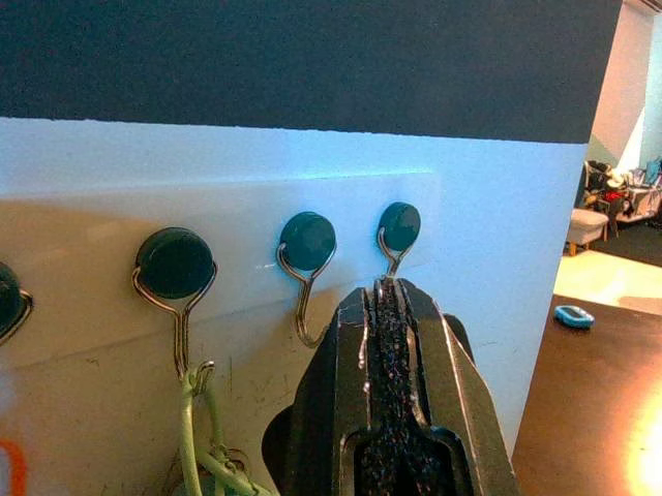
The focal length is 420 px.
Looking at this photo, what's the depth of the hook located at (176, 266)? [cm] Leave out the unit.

8.9

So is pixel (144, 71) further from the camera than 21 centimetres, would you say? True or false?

False.

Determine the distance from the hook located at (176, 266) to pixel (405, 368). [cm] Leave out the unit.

5.2

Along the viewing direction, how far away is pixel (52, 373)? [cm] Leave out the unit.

8.4

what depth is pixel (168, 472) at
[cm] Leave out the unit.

10.1

